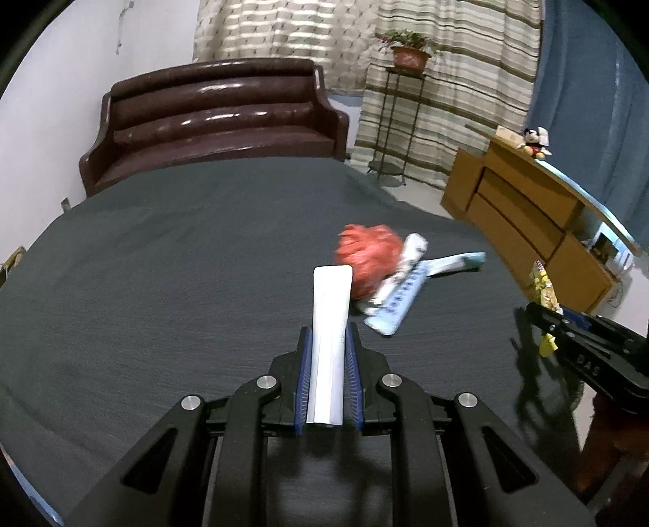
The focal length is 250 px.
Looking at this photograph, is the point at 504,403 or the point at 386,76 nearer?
the point at 504,403

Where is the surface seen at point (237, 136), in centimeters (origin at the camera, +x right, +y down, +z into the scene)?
(-63.9, -95.3, 147.6)

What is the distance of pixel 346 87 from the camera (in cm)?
173.6

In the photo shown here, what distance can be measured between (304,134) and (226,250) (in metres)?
1.675

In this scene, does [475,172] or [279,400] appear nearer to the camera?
[279,400]

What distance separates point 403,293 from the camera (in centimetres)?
20.6

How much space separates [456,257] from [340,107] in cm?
219.3

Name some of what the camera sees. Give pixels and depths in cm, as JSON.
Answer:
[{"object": "dark grey tablecloth", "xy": [162, 284], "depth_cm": 19.2}, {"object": "flat white tube", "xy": [330, 320], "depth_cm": 12.5}]

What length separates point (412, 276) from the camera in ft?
0.714

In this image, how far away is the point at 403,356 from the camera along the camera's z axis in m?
0.173

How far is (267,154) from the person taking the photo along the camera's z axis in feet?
4.777

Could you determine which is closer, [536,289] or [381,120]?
[536,289]

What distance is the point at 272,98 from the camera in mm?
1618

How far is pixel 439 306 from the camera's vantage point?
213 millimetres

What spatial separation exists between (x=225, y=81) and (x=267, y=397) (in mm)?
2170

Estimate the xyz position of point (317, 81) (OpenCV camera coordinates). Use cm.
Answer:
(-9.2, -158.2, 161.2)

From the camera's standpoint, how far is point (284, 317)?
188 mm

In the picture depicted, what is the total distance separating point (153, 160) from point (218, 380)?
5.386ft
